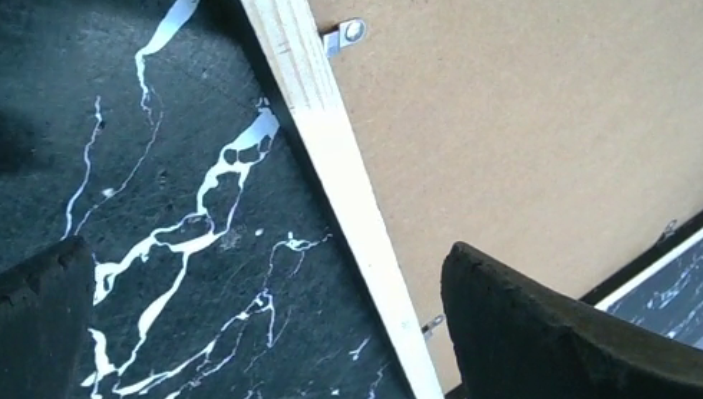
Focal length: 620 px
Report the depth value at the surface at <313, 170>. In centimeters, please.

I'd say 19.3 centimeters.

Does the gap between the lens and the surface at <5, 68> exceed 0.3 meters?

no

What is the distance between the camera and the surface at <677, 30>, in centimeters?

It's roughly 26.3 centimeters from the lens.

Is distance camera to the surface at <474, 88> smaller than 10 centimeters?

no

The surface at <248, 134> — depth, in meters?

0.186 meters, roughly.

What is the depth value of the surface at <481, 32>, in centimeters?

The surface at <481, 32> sits about 19.7 centimeters away.

